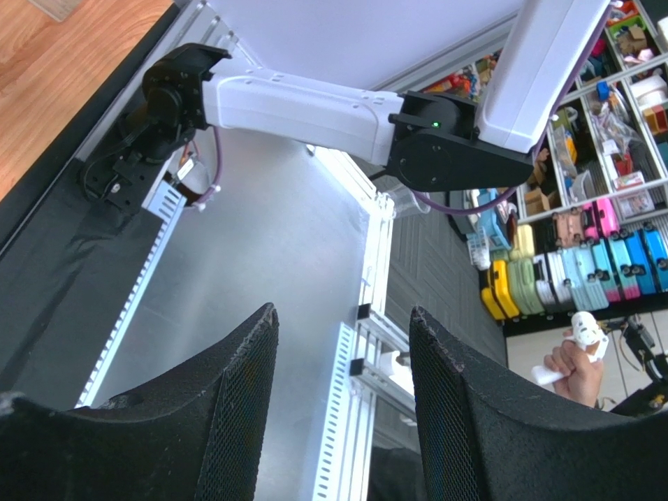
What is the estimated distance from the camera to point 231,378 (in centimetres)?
8.7

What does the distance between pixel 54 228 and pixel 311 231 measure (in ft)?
1.351

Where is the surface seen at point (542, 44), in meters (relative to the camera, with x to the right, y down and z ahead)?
(0.157, -0.155, 0.337)

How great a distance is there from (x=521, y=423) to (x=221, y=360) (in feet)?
0.202

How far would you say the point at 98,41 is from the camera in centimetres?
54.5

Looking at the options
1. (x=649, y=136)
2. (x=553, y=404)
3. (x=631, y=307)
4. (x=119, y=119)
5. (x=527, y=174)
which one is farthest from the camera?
(x=649, y=136)

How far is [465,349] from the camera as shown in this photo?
0.342ft

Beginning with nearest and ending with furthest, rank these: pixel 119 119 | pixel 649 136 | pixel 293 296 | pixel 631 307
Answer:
pixel 119 119 → pixel 293 296 → pixel 631 307 → pixel 649 136

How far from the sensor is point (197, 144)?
0.623 m

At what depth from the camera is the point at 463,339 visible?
334.9 cm

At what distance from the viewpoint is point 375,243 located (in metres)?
0.948

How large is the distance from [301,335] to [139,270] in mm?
271

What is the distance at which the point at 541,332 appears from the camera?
3909mm

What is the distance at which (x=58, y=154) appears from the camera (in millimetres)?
470

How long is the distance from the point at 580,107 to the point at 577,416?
520.5cm

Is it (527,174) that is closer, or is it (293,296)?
(527,174)

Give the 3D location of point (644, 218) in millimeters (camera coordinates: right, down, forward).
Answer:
(2675, -276, 3808)

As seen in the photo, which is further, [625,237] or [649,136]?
[649,136]

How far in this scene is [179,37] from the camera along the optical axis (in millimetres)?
656

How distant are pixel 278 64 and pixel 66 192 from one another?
0.451m

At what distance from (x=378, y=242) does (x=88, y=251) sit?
604 millimetres

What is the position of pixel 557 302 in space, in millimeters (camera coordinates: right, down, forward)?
(1879, 436, 3750)

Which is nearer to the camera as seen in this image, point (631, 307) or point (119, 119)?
point (119, 119)
